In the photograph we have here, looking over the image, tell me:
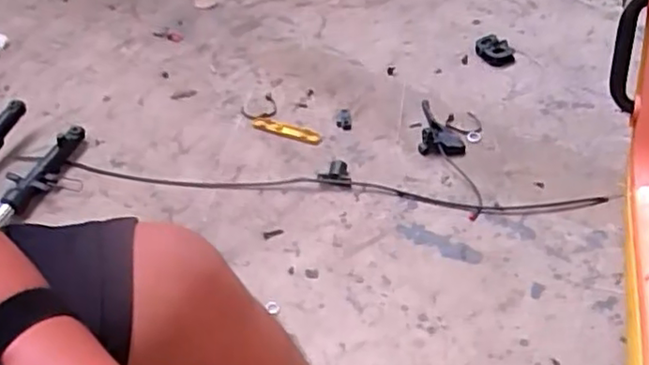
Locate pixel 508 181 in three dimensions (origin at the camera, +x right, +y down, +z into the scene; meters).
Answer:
(0.327, -0.002, 1.132)

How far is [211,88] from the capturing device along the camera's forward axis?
4.520 ft

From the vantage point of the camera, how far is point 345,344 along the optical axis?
96.0 cm

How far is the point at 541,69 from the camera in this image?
4.401ft

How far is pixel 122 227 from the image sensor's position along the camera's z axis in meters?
0.436

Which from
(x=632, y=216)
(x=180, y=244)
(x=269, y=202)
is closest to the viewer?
(x=180, y=244)

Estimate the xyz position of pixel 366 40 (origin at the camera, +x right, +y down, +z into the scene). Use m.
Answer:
(0.095, -0.322, 1.453)

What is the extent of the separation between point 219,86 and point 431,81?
0.452 m

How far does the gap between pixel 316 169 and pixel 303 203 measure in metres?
0.078

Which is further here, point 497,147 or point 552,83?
point 552,83

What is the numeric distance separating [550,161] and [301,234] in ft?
1.560

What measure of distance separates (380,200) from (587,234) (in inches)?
13.76

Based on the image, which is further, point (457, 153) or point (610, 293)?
point (457, 153)

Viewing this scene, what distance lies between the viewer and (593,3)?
153.1 cm

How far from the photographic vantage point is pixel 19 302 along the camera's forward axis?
332 millimetres

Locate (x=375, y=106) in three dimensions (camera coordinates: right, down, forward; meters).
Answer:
(0.103, -0.153, 1.291)

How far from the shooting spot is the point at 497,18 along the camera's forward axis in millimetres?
1483

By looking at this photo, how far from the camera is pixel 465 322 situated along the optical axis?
0.957 metres

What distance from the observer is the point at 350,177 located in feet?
3.838

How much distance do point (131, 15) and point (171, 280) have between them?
1326mm

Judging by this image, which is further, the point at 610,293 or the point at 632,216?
the point at 610,293

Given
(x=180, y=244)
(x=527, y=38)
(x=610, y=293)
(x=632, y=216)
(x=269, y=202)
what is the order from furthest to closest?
(x=527, y=38) > (x=269, y=202) > (x=610, y=293) > (x=632, y=216) > (x=180, y=244)

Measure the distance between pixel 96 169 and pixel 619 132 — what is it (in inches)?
39.31
